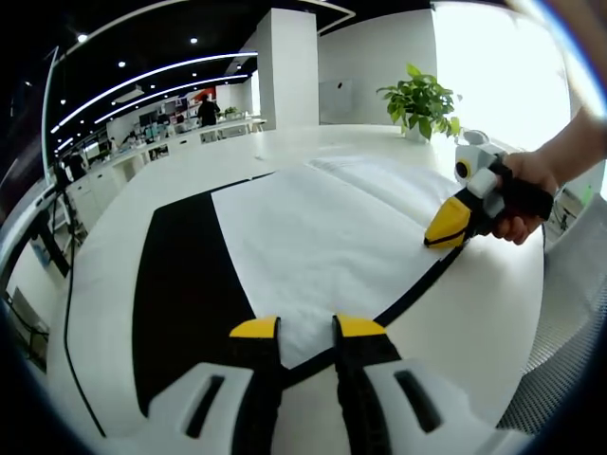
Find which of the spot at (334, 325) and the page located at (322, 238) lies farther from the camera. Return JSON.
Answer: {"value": "page located at (322, 238)"}
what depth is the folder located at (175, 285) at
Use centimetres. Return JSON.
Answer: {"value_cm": 14.7}
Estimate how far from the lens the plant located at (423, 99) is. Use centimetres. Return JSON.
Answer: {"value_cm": 59.2}
